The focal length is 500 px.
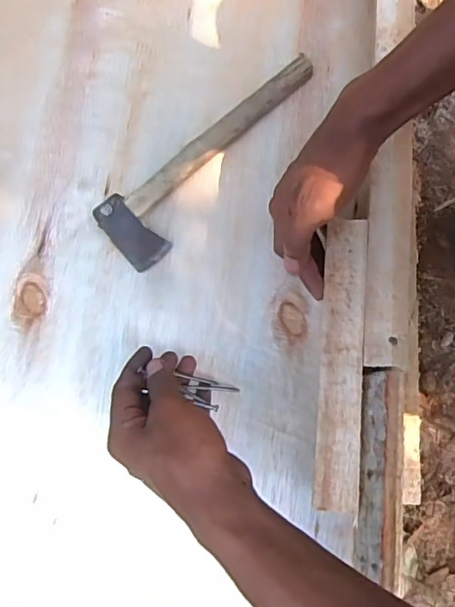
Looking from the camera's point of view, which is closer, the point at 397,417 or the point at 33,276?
the point at 397,417

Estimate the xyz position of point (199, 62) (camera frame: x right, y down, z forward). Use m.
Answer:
(-0.029, -0.254, 0.517)

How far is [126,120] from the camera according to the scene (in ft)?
1.696

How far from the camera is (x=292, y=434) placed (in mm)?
458

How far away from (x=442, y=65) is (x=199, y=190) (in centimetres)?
26.0

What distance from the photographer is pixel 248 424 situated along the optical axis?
18.34 inches

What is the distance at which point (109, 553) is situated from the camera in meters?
0.474

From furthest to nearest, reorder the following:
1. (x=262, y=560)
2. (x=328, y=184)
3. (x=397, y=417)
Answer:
(x=397, y=417)
(x=328, y=184)
(x=262, y=560)

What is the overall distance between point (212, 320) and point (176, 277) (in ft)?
0.179

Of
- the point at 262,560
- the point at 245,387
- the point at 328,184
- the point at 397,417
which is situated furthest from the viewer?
the point at 245,387

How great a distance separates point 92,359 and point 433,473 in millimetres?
341

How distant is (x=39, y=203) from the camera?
0.523m

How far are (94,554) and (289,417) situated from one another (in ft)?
0.671

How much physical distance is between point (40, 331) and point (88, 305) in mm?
51

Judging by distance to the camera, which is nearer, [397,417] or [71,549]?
[397,417]

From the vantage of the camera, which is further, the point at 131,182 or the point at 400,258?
the point at 131,182

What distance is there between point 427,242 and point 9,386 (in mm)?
436

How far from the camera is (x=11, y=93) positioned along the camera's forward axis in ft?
1.784

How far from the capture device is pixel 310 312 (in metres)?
0.468

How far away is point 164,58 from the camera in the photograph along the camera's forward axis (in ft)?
1.713

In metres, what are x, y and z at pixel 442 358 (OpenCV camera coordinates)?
(0.218, 0.055, 0.494)

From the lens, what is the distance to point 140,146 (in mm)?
510

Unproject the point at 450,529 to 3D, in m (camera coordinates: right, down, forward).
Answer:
(0.211, 0.212, 0.473)
